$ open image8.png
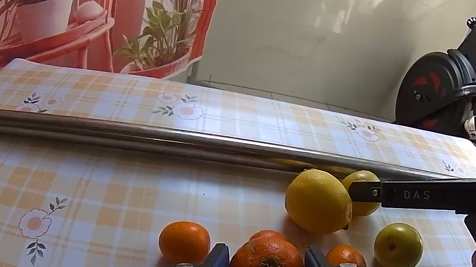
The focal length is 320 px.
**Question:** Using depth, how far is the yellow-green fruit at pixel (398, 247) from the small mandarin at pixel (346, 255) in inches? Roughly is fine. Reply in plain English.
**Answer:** The distance from the yellow-green fruit at pixel (398, 247) to the small mandarin at pixel (346, 255) is 2 inches.

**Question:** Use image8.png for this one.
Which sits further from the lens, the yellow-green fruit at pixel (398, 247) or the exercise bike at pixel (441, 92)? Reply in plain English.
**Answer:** Given the exercise bike at pixel (441, 92) and the yellow-green fruit at pixel (398, 247), the farther one from the lens is the exercise bike.

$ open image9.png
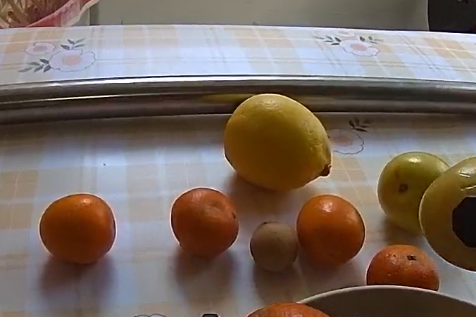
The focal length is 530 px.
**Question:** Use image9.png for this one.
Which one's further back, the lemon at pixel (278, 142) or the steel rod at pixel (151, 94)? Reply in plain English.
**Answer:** Seen from the camera, of the lemon at pixel (278, 142) and the steel rod at pixel (151, 94) the further one is the steel rod.

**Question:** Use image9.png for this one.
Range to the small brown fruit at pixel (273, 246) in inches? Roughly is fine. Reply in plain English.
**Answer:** Looking through the camera, the small brown fruit at pixel (273, 246) is about 10 inches away.

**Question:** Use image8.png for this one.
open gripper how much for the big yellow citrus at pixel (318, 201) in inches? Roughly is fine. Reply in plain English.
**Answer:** The breadth of the big yellow citrus at pixel (318, 201) is about 2 inches.

